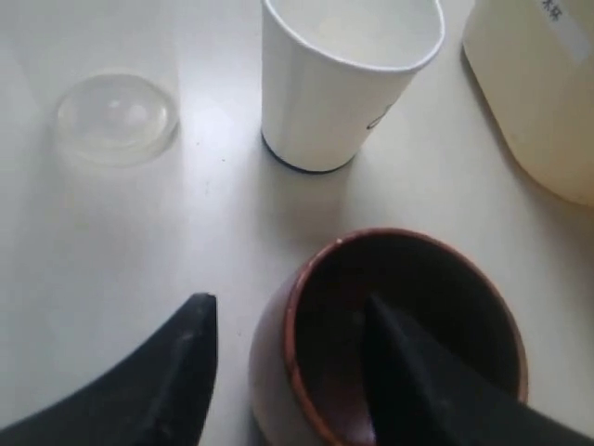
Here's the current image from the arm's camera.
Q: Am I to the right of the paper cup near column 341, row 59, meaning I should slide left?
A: no
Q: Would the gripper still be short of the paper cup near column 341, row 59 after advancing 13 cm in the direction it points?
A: no
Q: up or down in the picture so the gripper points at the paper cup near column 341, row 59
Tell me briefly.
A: Up, as the camera sees it.
